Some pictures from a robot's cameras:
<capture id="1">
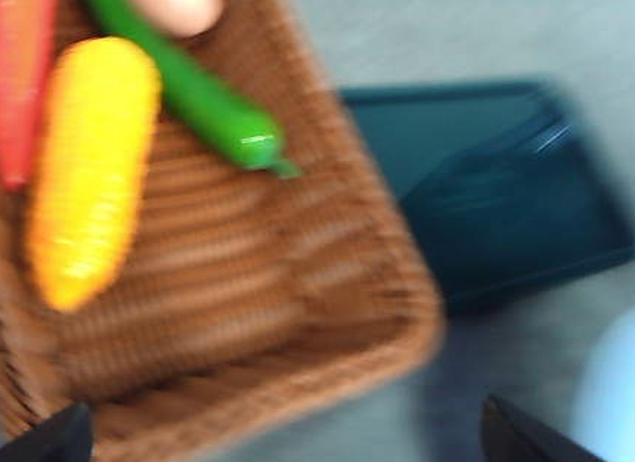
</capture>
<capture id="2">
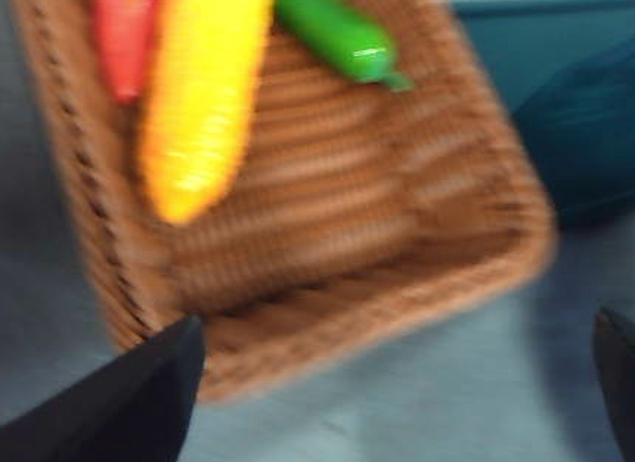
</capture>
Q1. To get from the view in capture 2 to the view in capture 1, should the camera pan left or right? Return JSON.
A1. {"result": "right"}

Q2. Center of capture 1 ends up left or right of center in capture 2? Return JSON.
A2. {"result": "right"}

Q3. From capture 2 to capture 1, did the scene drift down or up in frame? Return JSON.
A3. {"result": "down"}

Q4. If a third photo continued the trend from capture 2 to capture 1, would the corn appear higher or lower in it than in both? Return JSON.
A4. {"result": "lower"}

